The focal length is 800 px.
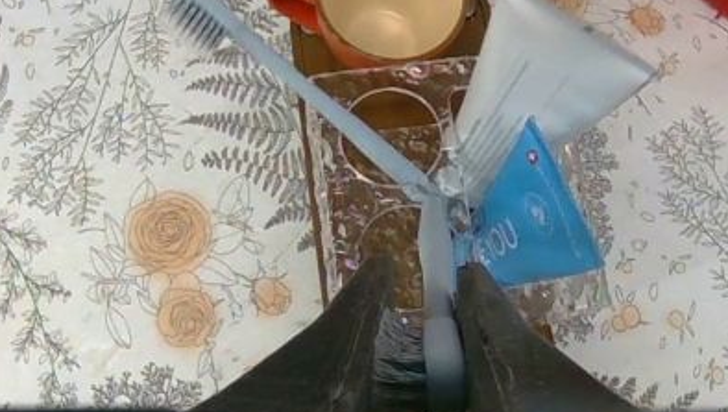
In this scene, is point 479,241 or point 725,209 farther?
point 725,209

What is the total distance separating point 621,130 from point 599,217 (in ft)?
0.16

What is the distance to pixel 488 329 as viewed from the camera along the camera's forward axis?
0.345 ft

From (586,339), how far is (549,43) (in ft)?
0.69

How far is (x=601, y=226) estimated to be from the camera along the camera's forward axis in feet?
1.31

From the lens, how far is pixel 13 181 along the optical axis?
0.39 metres

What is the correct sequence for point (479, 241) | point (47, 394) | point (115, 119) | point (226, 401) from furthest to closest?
point (115, 119) → point (47, 394) → point (479, 241) → point (226, 401)

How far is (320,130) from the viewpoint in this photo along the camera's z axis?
0.30 meters

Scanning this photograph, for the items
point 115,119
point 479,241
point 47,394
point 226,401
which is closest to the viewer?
point 226,401

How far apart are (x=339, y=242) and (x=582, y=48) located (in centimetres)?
11.5

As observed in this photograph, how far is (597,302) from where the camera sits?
1.281 ft

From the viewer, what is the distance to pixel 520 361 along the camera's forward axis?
0.09 meters

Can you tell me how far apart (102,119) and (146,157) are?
2.9cm

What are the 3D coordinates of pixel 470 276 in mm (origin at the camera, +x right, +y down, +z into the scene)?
(18, 12, 134)

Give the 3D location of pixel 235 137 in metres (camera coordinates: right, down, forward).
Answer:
(-0.062, -0.034, 0.399)

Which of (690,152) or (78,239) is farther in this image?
(690,152)

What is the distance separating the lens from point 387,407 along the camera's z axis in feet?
0.39

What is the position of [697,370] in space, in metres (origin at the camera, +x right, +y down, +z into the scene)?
(0.166, 0.082, 0.386)

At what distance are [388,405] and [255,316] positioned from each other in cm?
26.7

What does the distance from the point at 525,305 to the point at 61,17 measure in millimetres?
267

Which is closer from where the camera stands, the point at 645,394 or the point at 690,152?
the point at 645,394

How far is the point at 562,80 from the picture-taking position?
219 mm

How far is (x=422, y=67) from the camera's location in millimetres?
306
